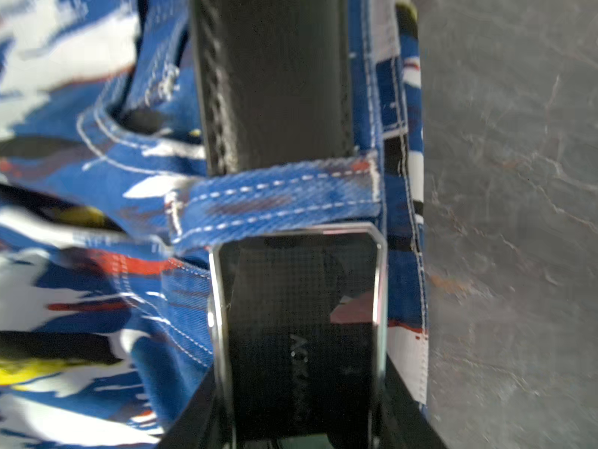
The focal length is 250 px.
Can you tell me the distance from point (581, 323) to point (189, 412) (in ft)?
0.772

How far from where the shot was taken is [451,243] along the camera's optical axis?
0.178 meters

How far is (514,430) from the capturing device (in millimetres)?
167

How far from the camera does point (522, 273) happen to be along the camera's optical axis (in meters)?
0.172

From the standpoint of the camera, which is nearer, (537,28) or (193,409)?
(193,409)

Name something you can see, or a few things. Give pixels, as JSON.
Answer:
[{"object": "belt", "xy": [283, 85]}, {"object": "buckle", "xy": [298, 311]}]

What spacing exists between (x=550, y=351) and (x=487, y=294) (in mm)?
49

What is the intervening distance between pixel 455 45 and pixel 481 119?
5.6cm

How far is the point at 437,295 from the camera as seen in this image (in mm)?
177

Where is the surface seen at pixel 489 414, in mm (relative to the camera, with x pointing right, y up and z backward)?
(125, -117, -169)

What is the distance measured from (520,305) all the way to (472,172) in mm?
89

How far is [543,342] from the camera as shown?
0.168 metres

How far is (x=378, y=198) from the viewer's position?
6.1 cm

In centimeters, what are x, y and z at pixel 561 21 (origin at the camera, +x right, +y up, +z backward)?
(18.8, 13.6, -18.1)

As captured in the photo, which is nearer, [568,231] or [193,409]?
[193,409]

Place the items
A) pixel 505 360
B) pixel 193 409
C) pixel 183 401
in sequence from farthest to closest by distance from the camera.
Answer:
pixel 505 360 > pixel 183 401 > pixel 193 409

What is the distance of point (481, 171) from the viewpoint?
0.589 feet

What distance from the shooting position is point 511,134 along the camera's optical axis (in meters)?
0.179
